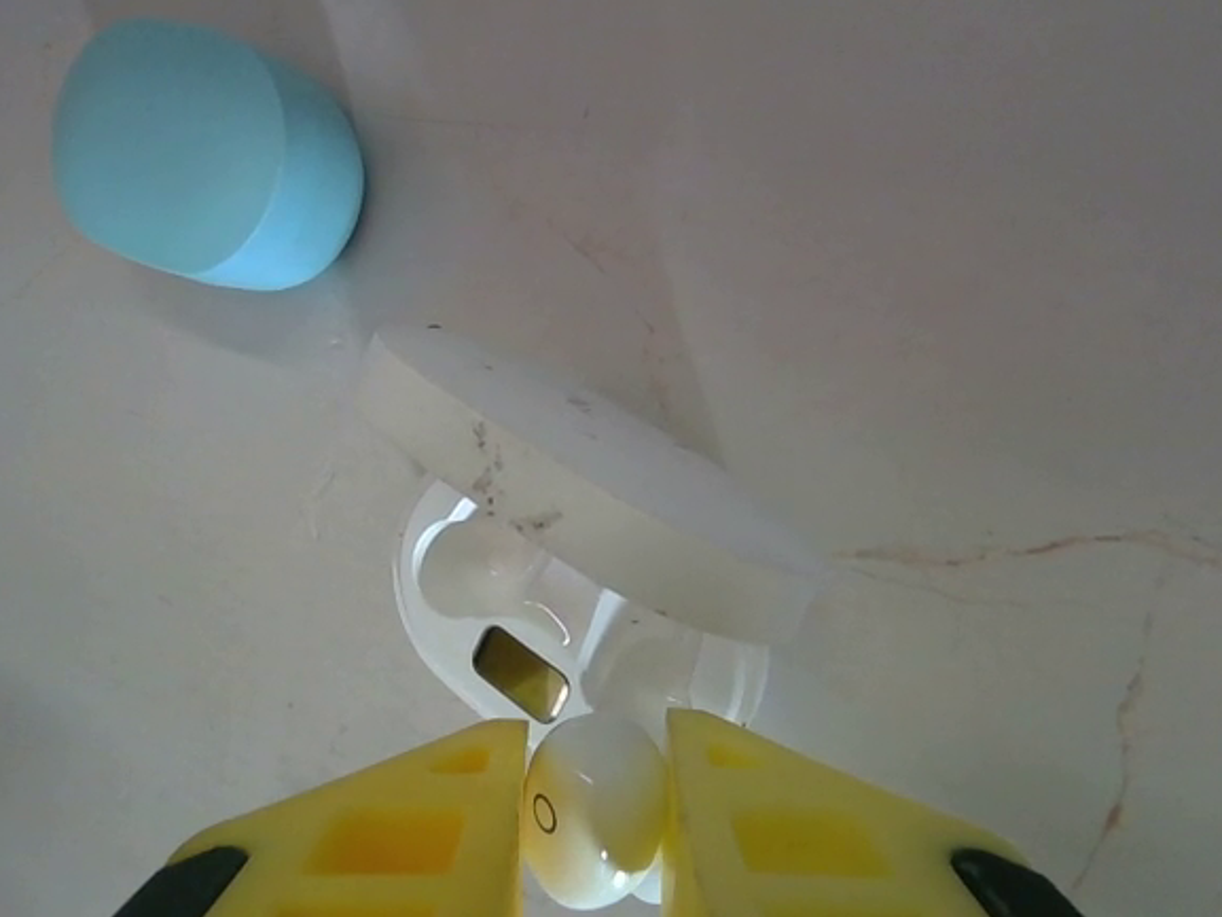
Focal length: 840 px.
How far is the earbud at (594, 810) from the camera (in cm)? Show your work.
Physical size ≈ 1.9 cm
Edge pixels: (594, 714), (594, 907)
Size in pixels = 907 − 714 = 193 px
Depth = focal length × physical size / size in pixels = 840 × 1.9 / 193 = 8.3 cm
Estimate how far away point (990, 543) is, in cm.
10.9
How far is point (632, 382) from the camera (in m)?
0.130
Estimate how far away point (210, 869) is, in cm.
6.1
